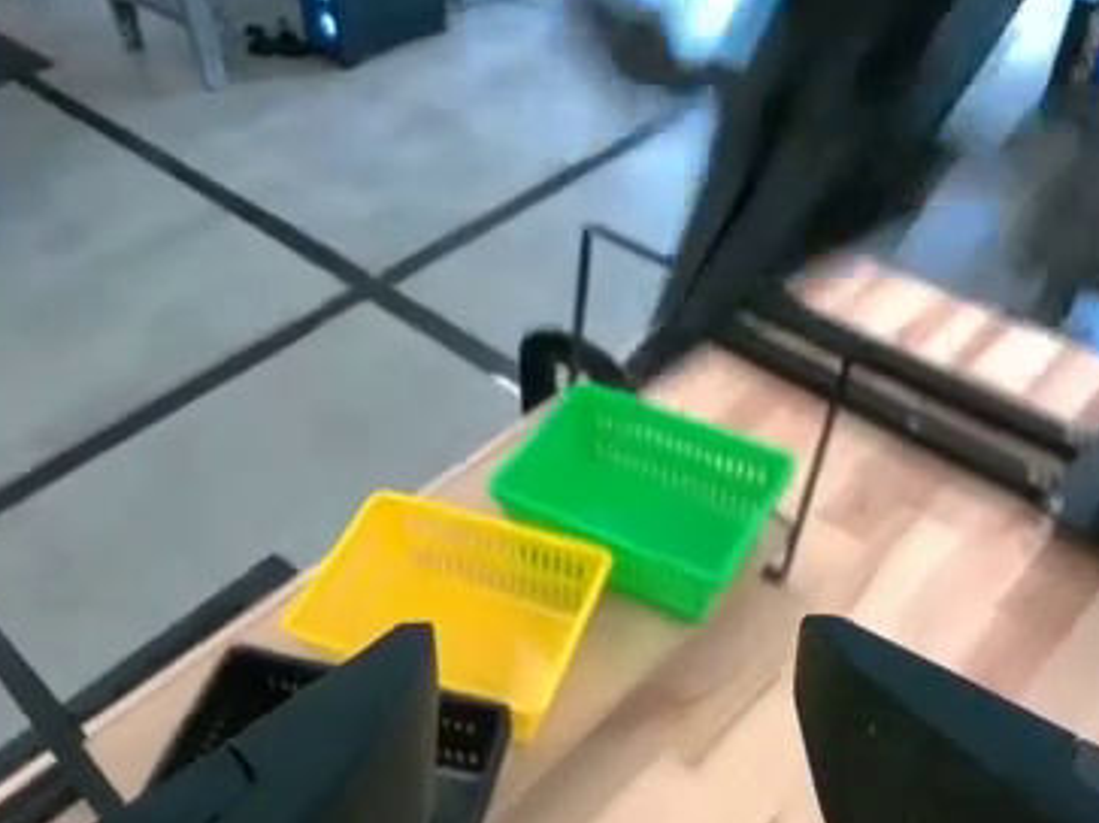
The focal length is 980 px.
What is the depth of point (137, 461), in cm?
209.2
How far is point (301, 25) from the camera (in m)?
3.577
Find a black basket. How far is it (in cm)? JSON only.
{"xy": [255, 682], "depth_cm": 51.3}
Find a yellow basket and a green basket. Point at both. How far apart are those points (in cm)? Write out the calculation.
Yellow basket: pixel (437, 564), depth ≈ 60.5 cm
Green basket: pixel (625, 473), depth ≈ 65.2 cm
Gap in the image plane ≈ 13.3 cm
Depth gap = 65.2 - 60.5 = 4.7 cm
Distance = √(gap in the image plane² + depth gap²) = √(13.3² + 4.7²) = 14.1 cm
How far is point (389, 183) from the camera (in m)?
2.891
